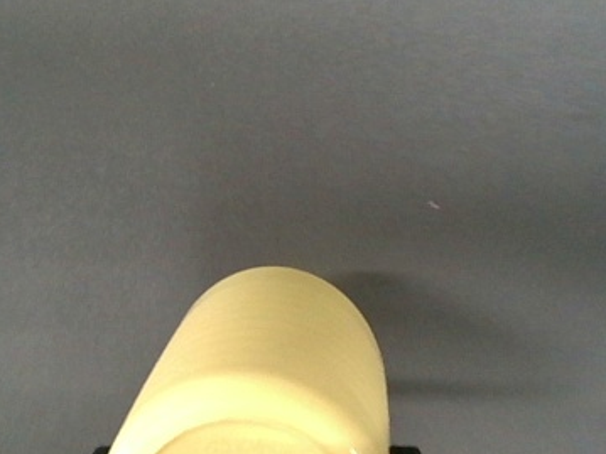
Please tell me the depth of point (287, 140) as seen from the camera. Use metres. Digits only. 0.242
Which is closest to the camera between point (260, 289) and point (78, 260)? point (260, 289)
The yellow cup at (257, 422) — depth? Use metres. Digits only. 0.115
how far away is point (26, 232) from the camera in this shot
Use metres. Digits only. 0.247
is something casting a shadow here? Yes, there's a soft dark shadow to the right of the rounded object.
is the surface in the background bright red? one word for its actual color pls Gray
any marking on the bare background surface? Yes, there's a small pale fleck on it, right of center.
